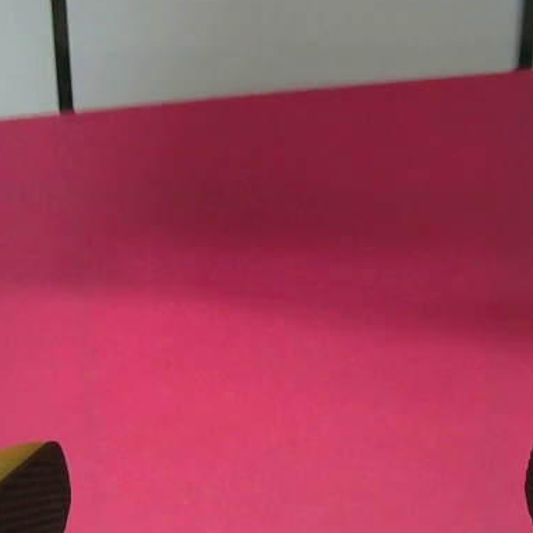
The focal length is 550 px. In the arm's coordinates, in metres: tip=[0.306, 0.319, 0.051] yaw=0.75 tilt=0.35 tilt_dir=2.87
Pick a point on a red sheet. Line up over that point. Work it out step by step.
Red sheet: pixel (295, 320)
Spot straight below the gripper: (325, 382)
Gap right in the picture: about -0.007 m
Gap up in the picture: about 0.016 m
Picture right, in the arm's axes = (cos(yaw), sin(yaw)) = (cos(0.75), sin(0.75)) = (0.732, 0.682)
Picture up, in the arm's axes = (-sin(yaw), cos(yaw)) = (-0.682, 0.732)
Move = gap right * picture right + gap up * picture up = -0.007 * (0.732, 0.682) + 0.016 * (-0.682, 0.732) = (-0.016, 0.007) m
Target = tip + move = (0.306, 0.319) + (-0.016, 0.007) = (0.290, 0.326) m
Length of the move = sqrt((-0.016)^2 + 0.007^2) = 0.017 m
Already lined up (within 0.02 m)? 0.017 < 0.02, so yes
